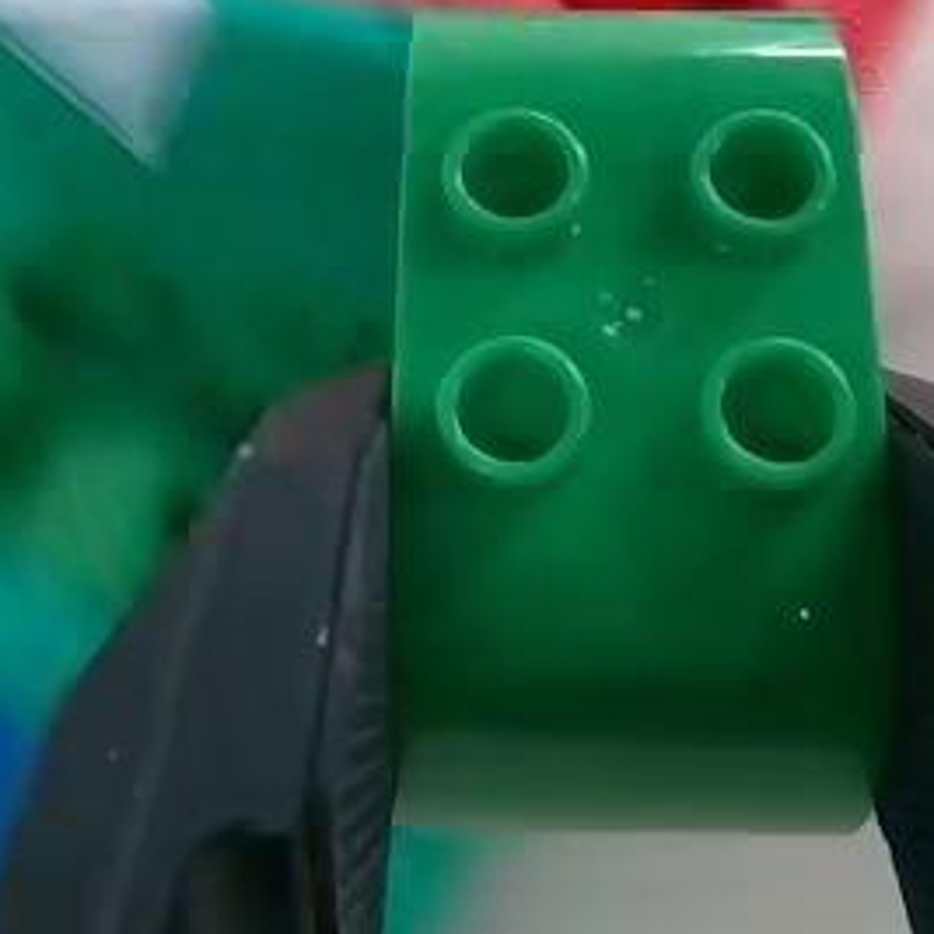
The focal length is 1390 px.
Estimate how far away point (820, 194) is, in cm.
8.6
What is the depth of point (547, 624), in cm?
7.9
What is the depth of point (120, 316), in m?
0.254
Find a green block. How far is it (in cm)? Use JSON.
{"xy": [645, 634], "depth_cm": 7.9}
